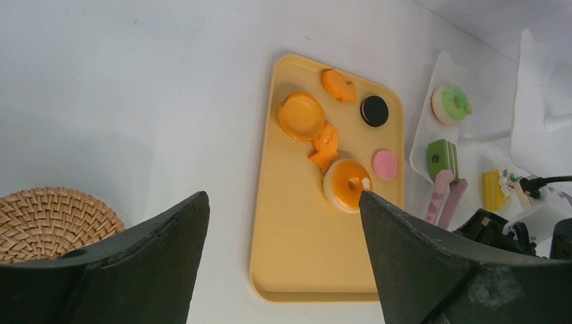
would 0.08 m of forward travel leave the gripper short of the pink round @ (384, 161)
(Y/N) Y
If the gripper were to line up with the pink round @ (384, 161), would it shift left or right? right
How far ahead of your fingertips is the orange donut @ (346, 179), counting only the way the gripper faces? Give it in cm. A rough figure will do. 14 cm
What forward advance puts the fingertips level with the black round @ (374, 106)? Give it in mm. 258 mm
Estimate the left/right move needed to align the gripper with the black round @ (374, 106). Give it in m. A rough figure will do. 0.13 m to the right
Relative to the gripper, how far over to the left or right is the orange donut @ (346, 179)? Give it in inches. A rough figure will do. 3 in to the right
